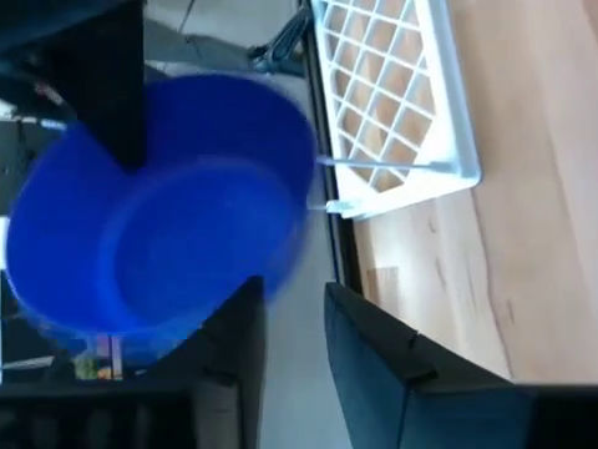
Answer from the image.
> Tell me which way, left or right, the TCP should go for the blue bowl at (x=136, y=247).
left
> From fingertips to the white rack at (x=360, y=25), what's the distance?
32.0 cm
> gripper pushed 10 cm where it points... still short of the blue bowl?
nope
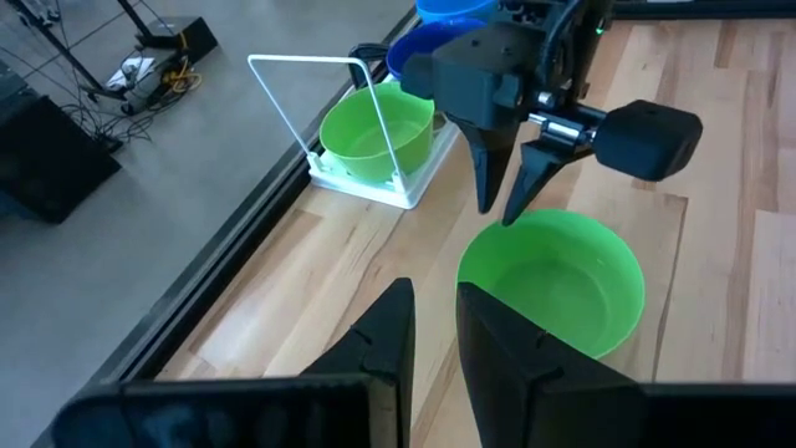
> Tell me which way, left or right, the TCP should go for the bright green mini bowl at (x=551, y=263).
right
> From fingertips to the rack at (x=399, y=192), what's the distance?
28.7 cm
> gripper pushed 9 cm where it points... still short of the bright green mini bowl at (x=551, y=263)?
yep
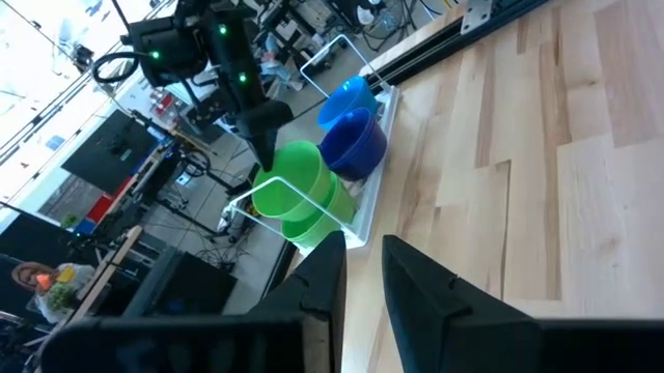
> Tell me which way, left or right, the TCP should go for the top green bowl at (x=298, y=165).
left
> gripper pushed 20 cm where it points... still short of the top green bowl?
yep
